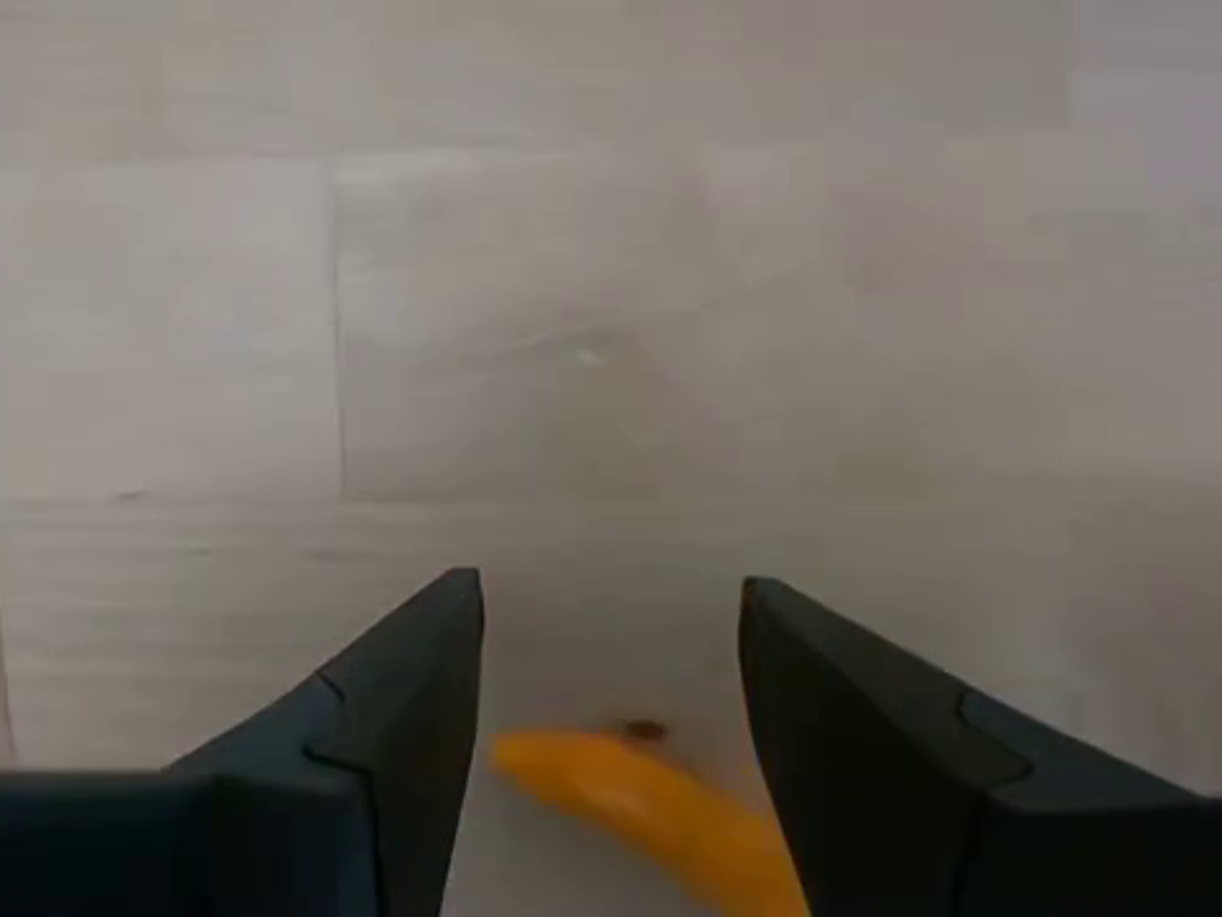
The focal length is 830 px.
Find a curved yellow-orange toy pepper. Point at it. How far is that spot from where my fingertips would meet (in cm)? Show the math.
Where the fingertips would meet: pixel (623, 604), depth ≈ 10.9 cm
Curved yellow-orange toy pepper: pixel (591, 775), depth ≈ 11.1 cm
Forward = object depth - fingertip depth = 11.1 - 10.9 = 0.2 cm
Right of the fingertips ≈ -0.4 cm
Down from the fingertips ≈ 2.3 cm
Distance = √(forward² + right² + down²) = √(0.2² + (-0.4)² + 2.3²) = 2.3 cm
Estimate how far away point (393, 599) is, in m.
0.117
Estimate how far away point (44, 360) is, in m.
0.114
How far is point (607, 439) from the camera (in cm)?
11.4
